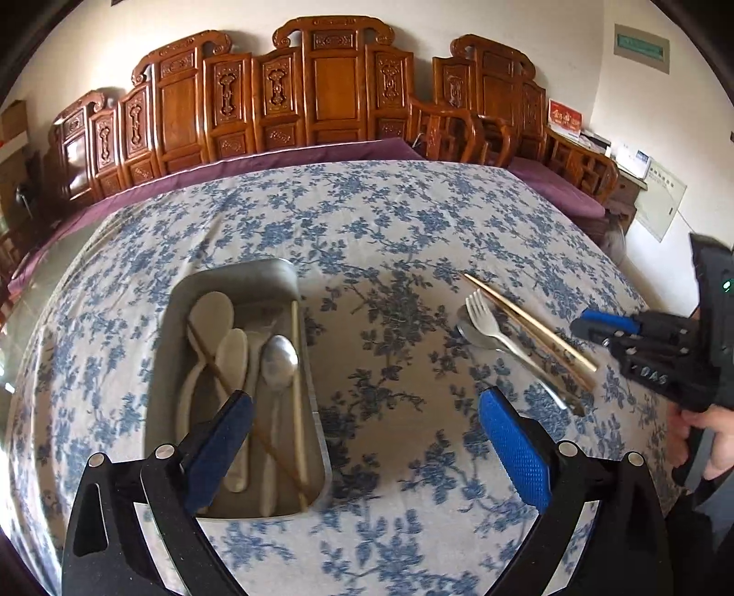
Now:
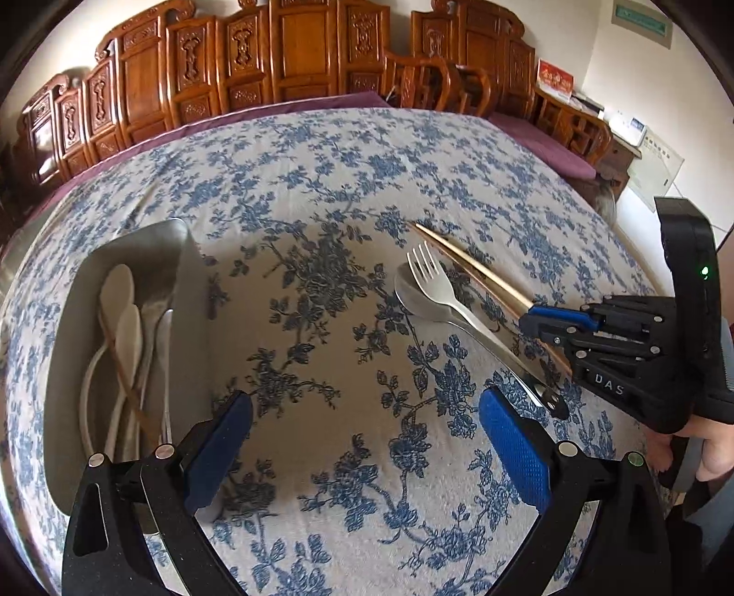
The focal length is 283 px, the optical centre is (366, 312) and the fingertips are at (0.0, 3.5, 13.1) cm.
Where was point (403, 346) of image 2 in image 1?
[466, 366]
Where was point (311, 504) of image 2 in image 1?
[408, 485]
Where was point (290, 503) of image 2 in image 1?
[391, 486]
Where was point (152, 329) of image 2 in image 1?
[257, 351]
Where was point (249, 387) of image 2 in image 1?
[352, 398]
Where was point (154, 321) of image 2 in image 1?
[258, 344]
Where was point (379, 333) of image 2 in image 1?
[448, 357]
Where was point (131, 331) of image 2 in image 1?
[236, 351]
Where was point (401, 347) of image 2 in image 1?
[464, 367]
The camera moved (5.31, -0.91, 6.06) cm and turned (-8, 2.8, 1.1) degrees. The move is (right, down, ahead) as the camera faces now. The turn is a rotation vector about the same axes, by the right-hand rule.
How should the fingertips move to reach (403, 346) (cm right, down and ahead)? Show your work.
Match in image 1: (466, 366)
Lens distortion: too large to triangulate
Depth ≈ 18.7 cm
Right of the camera = (x - centre x) * depth / focal length = (403 - 366) * 18.7 / 283 = 2.4 cm
Down from the camera = (y - centre y) * depth / focal length = (346 - 312) * 18.7 / 283 = 2.2 cm
From the fingertips = (right, down, depth) - fingertips = (2.4, 2.2, 18.7) - (0.0, 3.5, 13.1) = (2.4, -1.3, 5.6) cm
Would closing now pinch that exact spot? no
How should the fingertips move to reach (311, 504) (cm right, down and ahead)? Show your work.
Match in image 1: (408, 485)
Lens distortion: too large to triangulate
Depth ≈ 12.7 cm
Right of the camera ≈ -3.0 cm
Down from the camera ≈ 10.6 cm
From the fingertips = (right, down, depth) - fingertips = (-3.0, 10.6, 12.7) - (0.0, 3.5, 13.1) = (-3.0, 7.1, -0.4) cm
Would closing now pinch that exact spot? no
